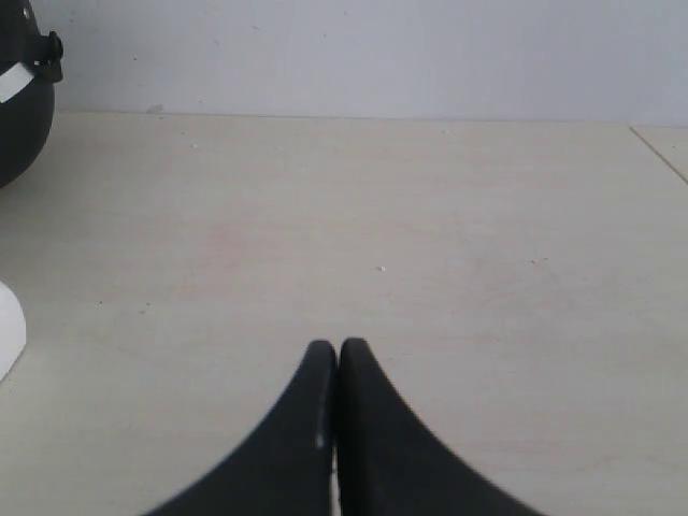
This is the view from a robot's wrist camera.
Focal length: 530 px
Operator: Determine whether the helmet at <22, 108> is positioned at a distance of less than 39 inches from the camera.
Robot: Yes
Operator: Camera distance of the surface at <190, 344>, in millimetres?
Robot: 356 millimetres
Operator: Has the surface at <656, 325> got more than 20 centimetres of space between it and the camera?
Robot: Yes
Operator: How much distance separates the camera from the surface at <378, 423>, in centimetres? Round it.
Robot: 8 centimetres
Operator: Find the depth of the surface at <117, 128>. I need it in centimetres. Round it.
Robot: 63 centimetres
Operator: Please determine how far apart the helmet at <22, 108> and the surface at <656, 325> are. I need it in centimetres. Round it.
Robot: 50 centimetres
